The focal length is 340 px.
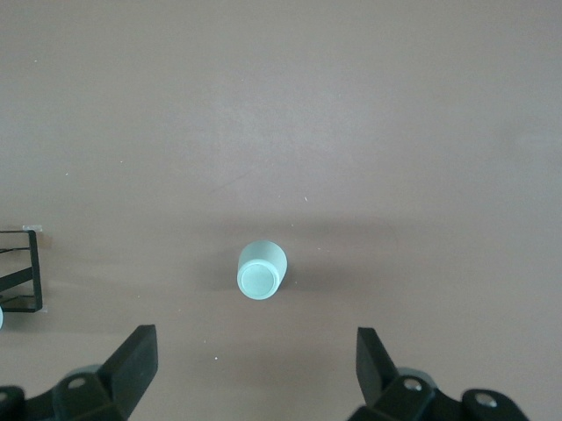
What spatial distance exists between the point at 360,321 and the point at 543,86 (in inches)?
17.58

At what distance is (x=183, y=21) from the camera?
49.2 centimetres

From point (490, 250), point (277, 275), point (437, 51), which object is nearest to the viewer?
point (277, 275)

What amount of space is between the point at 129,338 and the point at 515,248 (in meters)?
0.575

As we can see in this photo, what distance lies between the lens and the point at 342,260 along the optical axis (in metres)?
0.532

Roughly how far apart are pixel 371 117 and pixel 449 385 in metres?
0.452

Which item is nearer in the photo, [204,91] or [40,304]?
[204,91]

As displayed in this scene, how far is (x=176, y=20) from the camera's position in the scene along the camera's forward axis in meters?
0.492

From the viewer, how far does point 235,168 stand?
1.695 ft

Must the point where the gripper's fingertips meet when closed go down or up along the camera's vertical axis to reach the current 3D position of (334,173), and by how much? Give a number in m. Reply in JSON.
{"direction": "up", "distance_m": 0.118}

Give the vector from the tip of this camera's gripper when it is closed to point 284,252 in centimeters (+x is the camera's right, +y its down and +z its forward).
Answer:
(1.3, 0.3, 36.8)

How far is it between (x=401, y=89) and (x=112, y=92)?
0.430 m

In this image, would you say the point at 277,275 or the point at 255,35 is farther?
the point at 255,35

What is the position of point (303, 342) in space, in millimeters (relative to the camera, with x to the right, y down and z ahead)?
(33, 212, 549)

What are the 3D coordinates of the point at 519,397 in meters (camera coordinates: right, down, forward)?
(0.388, 0.306, 0.554)

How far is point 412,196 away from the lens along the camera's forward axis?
517 mm

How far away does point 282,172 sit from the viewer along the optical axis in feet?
1.694

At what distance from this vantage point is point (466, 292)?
53.4 cm

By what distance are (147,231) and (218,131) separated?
19.1 cm

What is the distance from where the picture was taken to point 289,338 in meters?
0.549

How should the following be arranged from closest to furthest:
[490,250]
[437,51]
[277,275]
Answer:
1. [277,275]
2. [437,51]
3. [490,250]

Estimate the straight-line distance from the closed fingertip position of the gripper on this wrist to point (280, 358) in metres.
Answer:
0.429

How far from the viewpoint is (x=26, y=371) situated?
563mm

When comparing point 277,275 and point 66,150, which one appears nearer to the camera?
point 277,275

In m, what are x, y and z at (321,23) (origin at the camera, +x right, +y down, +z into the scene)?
(0.056, -0.274, 0.489)

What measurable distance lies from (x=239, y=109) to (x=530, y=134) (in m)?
0.437

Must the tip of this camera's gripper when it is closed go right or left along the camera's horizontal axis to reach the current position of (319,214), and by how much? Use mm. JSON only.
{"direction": "right", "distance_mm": 66}
